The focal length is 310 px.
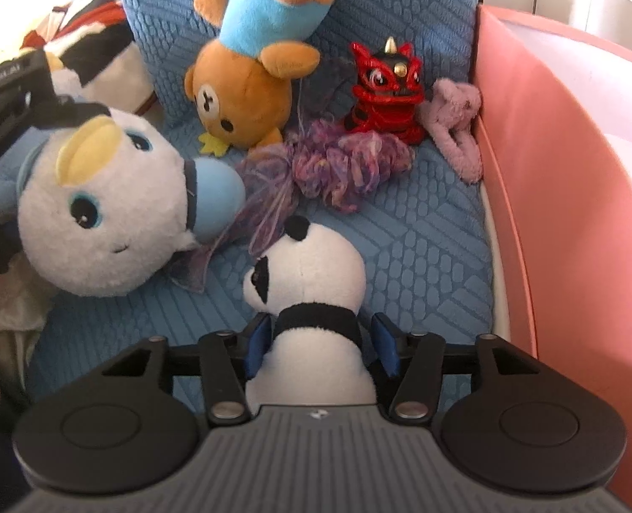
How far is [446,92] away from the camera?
0.20 m

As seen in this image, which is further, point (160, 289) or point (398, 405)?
point (160, 289)

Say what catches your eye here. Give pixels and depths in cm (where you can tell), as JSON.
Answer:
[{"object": "blue textured cushion", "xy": [434, 246], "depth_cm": 19.9}, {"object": "pink curved panel", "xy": [569, 195], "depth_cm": 10.0}, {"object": "blue shirt", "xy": [272, 20]}]

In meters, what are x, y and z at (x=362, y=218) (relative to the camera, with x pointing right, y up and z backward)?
(0.032, 0.026, -0.216)

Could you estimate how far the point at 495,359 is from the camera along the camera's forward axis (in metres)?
0.08

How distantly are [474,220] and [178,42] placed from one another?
0.998 feet

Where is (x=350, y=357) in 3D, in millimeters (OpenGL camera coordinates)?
(12, -34, -104)

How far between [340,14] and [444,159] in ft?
0.46

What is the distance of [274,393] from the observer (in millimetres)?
95

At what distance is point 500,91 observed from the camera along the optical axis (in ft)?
0.54

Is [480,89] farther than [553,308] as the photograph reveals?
Yes

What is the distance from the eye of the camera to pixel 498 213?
191mm

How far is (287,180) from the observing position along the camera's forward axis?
217 millimetres

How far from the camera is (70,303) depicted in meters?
0.21

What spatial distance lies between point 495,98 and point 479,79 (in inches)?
1.49

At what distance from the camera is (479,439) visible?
4.6 centimetres

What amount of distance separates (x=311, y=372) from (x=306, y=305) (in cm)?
2.8

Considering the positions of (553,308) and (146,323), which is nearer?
(553,308)
